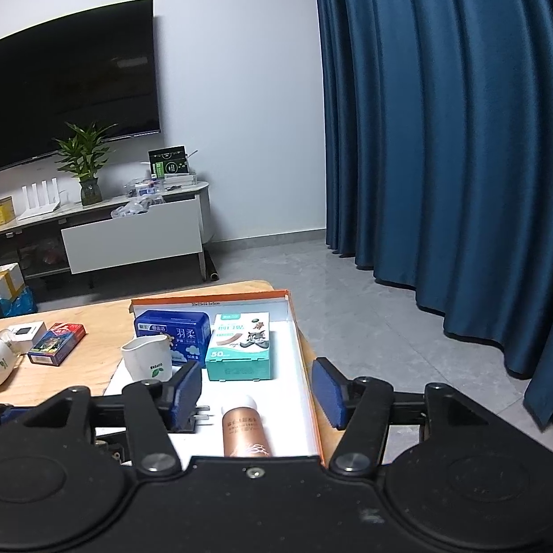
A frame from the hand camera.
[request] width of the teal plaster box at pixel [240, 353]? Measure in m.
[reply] Around 0.064 m.
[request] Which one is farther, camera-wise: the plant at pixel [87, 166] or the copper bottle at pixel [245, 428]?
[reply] The plant.
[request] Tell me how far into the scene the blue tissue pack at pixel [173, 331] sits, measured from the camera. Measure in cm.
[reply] Around 36.6 cm.
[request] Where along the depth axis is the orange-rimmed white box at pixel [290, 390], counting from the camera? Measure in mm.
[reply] Around 320 mm.
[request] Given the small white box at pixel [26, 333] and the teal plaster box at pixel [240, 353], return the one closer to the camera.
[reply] The teal plaster box.
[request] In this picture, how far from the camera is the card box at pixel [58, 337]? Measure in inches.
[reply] Around 16.1 in.
